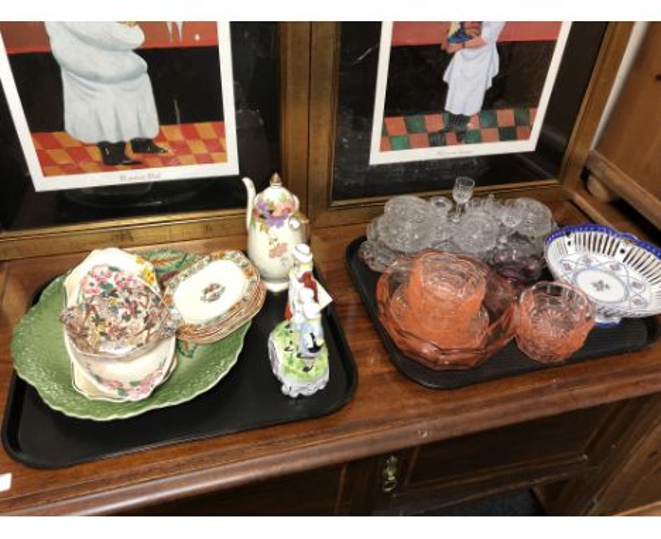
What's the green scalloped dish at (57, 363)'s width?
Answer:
1.0 feet
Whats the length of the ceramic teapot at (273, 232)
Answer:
0.6 feet
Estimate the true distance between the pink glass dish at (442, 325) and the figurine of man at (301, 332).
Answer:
0.7 feet
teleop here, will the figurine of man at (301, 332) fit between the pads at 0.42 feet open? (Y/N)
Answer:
Y
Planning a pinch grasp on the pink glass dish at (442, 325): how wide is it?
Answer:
0.7 feet
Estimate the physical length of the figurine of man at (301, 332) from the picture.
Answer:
0.7 feet
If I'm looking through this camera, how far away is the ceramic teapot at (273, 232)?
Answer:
4.3 feet
